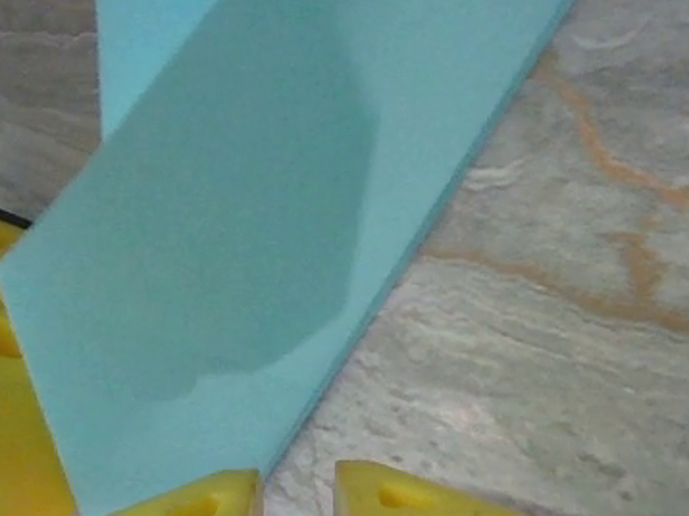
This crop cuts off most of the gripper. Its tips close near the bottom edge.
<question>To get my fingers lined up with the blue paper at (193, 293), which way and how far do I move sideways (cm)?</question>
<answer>Just about 1.8 centimetres left.</answer>
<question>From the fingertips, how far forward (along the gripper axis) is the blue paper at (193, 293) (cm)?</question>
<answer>4.1 centimetres in the pointing direction.</answer>
